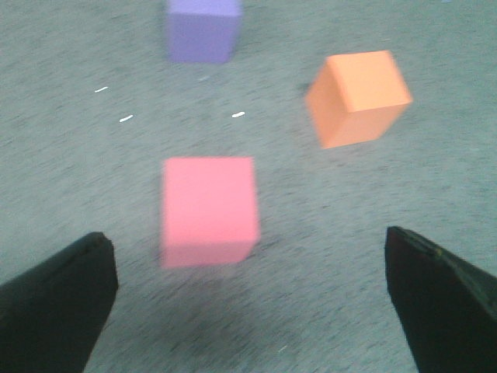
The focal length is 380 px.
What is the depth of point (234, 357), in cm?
26.9
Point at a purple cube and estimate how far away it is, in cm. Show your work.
Pixel: (203, 26)
Edge pixels: (168, 31), (238, 31)
Size in pixels = 238 - 168 = 70 px
Real size ≈ 6.3 cm
Depth = focal length * real size / size in pixels = 380 * 6.3 / 70 = 34.2 cm
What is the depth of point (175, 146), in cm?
33.5
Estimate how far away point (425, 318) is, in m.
0.083
